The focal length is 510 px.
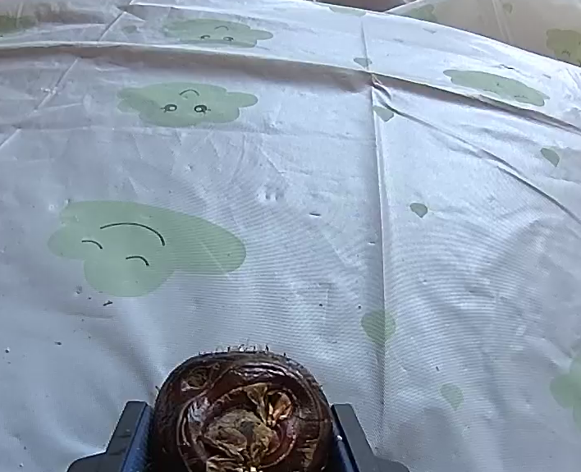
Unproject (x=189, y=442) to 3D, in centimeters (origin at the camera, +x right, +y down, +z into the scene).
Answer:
(-2.0, 4.2, 9.6)

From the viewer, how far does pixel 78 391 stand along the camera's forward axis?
0.121 meters

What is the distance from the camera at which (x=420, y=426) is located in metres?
0.125

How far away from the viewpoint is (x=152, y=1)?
1.099 ft

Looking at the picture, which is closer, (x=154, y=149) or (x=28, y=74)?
(x=154, y=149)

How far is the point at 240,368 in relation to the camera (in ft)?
0.360

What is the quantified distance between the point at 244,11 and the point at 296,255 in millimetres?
241

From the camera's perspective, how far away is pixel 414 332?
149 millimetres

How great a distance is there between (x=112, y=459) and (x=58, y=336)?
58mm

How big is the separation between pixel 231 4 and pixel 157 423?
322mm

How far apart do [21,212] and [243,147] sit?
3.71 inches

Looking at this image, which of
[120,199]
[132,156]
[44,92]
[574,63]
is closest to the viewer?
[120,199]

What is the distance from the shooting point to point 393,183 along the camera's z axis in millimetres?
203

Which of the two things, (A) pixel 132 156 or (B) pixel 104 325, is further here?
(A) pixel 132 156

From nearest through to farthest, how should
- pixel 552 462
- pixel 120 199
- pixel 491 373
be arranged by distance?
1. pixel 552 462
2. pixel 491 373
3. pixel 120 199

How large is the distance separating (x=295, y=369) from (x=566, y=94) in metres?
0.308

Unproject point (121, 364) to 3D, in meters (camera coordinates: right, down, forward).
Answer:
(-0.046, 0.035, 0.130)

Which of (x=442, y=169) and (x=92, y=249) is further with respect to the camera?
(x=442, y=169)

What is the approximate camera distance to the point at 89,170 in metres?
0.192

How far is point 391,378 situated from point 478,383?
27mm

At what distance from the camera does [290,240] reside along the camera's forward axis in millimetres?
173

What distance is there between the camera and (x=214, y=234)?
6.74 inches

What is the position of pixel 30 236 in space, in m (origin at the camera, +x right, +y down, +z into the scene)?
(-0.092, -0.001, 0.162)
